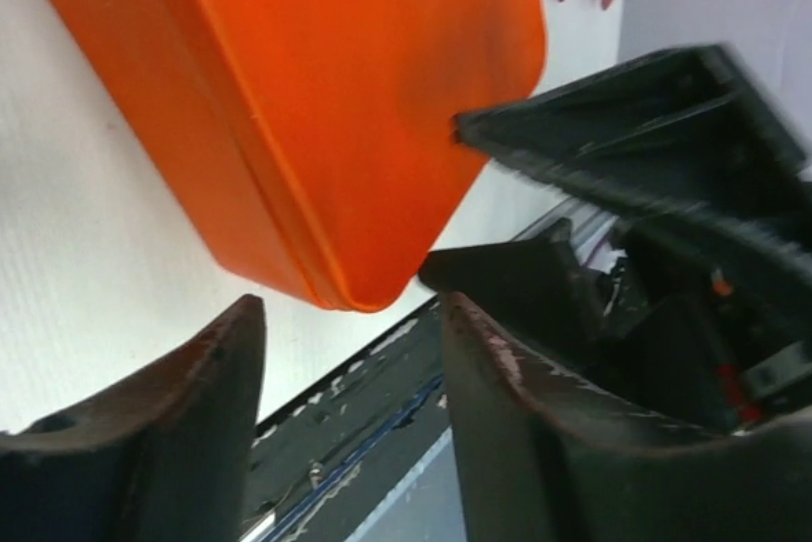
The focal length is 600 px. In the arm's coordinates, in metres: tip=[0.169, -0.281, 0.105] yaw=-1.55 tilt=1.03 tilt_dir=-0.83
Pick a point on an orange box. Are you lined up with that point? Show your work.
Orange box: pixel (295, 25)
Spot straight below the gripper: (135, 236)
Offset right in the picture ≈ 0.014 m
Offset up in the picture ≈ 0.068 m
Picture right, in the arm's axes = (cos(yaw), sin(yaw)) = (cos(-1.55), sin(-1.55)) = (0.021, -1.000)
Picture up, in the arm's axes = (-sin(yaw), cos(yaw)) = (1.000, 0.021)
Move = offset right * picture right + offset up * picture up = 0.014 * (0.021, -1.000) + 0.068 * (1.000, 0.021) = (0.068, -0.013) m
Target = tip + move = (0.169, -0.281) + (0.068, -0.013) = (0.237, -0.294) m
Length of the move = sqrt(0.068^2 + (-0.013)^2) = 0.069 m
Lined up (within 0.02 m)? 0.069 >= 0.02, so no
